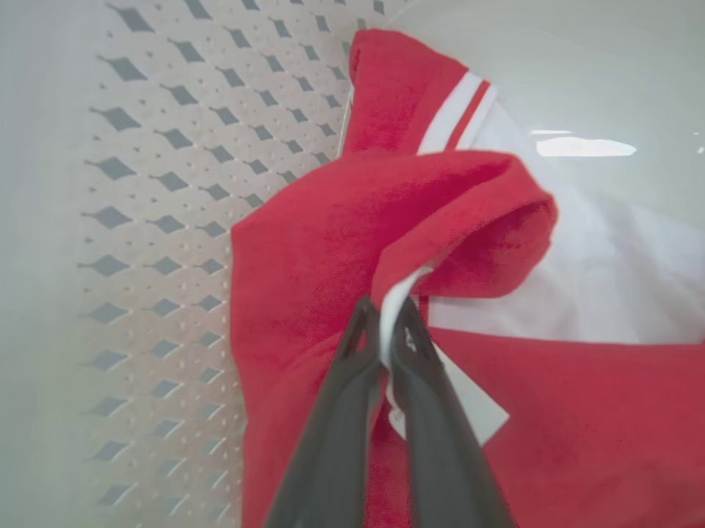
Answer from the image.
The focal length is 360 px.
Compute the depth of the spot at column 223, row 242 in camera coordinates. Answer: About 18.4 centimetres from the camera.
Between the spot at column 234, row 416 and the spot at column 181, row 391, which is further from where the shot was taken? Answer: It would be the spot at column 234, row 416.
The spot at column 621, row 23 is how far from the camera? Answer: 20.1 centimetres.
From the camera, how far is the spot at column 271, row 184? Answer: That's 18.8 centimetres.
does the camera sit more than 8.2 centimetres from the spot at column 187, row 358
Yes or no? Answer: yes
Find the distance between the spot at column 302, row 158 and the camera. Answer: It's about 18.9 centimetres away.
